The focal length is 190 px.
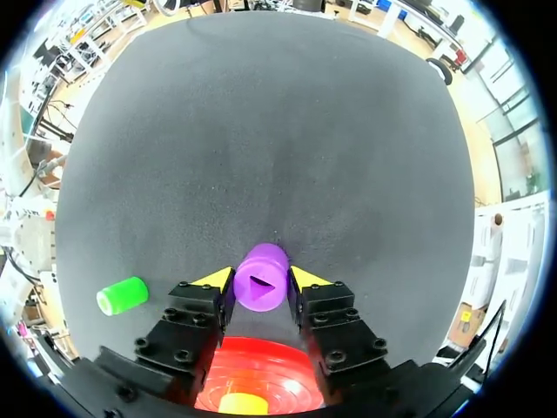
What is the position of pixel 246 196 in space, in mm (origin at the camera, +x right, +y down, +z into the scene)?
(-17, -6, 145)

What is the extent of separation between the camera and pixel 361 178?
0.466 ft

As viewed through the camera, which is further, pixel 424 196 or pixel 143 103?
pixel 143 103

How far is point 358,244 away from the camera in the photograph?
0.446ft

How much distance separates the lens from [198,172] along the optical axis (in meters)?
0.150

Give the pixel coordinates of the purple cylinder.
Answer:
(259, 277)

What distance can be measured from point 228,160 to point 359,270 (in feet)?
0.473

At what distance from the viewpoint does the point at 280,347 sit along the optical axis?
12.5cm

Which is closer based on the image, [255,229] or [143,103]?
[255,229]

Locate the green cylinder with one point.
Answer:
(123, 295)

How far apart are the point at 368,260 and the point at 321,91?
16.4 cm

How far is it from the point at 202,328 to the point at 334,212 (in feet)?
0.402

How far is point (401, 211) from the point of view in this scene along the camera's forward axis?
0.136 metres

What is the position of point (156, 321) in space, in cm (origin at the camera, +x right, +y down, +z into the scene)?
(-11.5, 12.2, 13.4)

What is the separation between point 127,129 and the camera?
0.531 feet

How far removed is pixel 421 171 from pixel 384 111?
75mm

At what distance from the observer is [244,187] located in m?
0.146

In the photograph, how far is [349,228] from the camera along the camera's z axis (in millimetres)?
138
